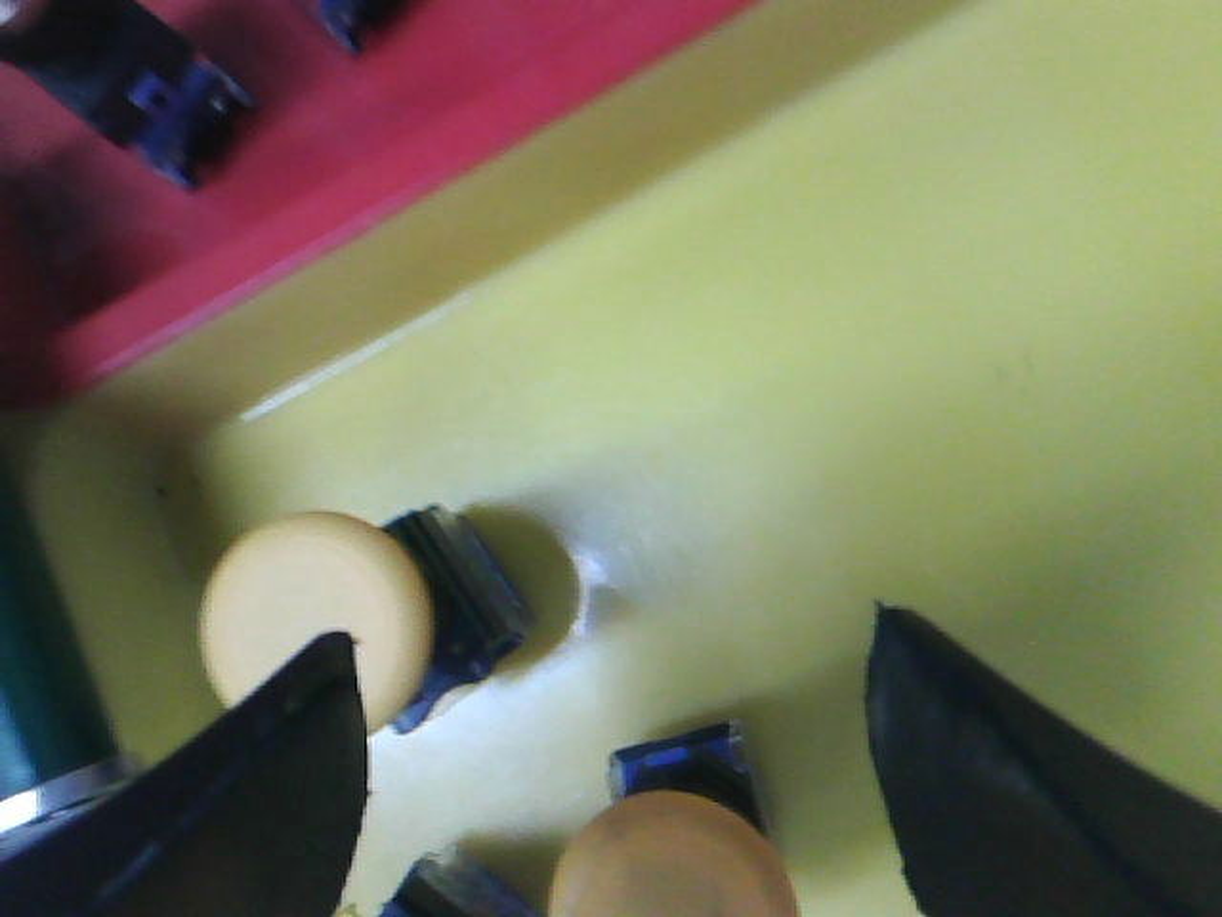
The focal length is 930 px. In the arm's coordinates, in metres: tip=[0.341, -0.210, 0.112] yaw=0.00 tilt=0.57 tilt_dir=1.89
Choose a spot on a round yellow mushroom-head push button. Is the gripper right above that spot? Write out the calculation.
Round yellow mushroom-head push button: at (312, 574)
Where the gripper would land: (710, 650)
Gap right in the image ≈ -0.059 m
Gap up in the image ≈ 0.018 m
Image right, in the arm's axes = (cos(yaw), sin(yaw)) = (cos(0.00), sin(0.00)) = (1.000, 0.000)
Image up, in the arm's axes = (-sin(yaw), cos(yaw)) = (0.000, 1.000)
Move = gap right × image right + gap up × image up = -0.059 × (1.000, 0.000) + 0.018 × (0.000, 1.000) = (-0.059, 0.018) m
Target = tip + move = (0.341, -0.210) + (-0.059, 0.018) = (0.282, -0.192) m
Distance to move = √((-0.059)² + 0.018²) = 0.062 m
Lined up (within 0.02 m)? 0.062 ≥ 0.02, so no
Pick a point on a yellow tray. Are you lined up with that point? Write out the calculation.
Yellow tray: at (833, 323)
Where the gripper would land: (710, 650)
Gap right in the image ≈ 0.034 m
Gap up in the image ≈ 0.076 m
Image right, in the arm's axes = (cos(yaw), sin(yaw)) = (cos(0.00), sin(0.00)) = (1.000, 0.000)
Image up, in the arm's axes = (-sin(yaw), cos(yaw)) = (0.000, 1.000)
Move = gap right × image right + gap up × image up = 0.034 × (1.000, 0.000) + 0.076 × (0.000, 1.000) = (0.034, 0.076) m
Target = tip + move = (0.341, -0.210) + (0.034, 0.076) = (0.375, -0.134) m
Distance to move = √(0.034² + 0.076²) = 0.083 m
Lined up (within 0.02 m)? 0.083 ≥ 0.02, so no
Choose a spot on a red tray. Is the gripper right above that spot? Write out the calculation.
Red tray: at (117, 258)
Where the gripper would land: (710, 650)
Gap right in the image ≈ -0.152 m
Gap up in the image ≈ 0.107 m
Image right, in the arm's axes = (cos(yaw), sin(yaw)) = (cos(0.00), sin(0.00)) = (1.000, 0.000)
Image up, in the arm's axes = (-sin(yaw), cos(yaw)) = (0.000, 1.000)
Move = gap right × image right + gap up × image up = -0.152 × (1.000, 0.000) + 0.107 × (0.000, 1.000) = (-0.152, 0.107) m
Target = tip + move = (0.341, -0.210) + (-0.152, 0.107) = (0.189, -0.103) m
Distance to move = √((-0.152)² + 0.107²) = 0.186 m
Lined up (within 0.02 m)? 0.186 ≥ 0.02, so no
